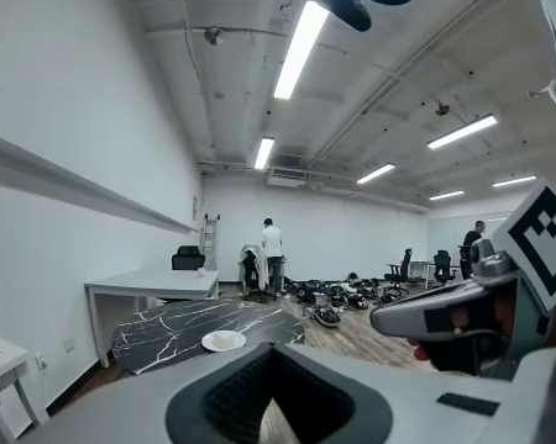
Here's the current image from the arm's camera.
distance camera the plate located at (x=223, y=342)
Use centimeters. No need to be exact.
52 centimeters
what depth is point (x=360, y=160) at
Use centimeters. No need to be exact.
486 centimeters
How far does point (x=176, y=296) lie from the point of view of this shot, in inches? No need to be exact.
44 inches
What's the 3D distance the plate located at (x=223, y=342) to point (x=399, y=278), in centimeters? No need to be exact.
484 centimeters
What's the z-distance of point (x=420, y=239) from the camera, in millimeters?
6023 millimeters
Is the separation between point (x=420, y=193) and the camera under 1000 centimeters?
yep
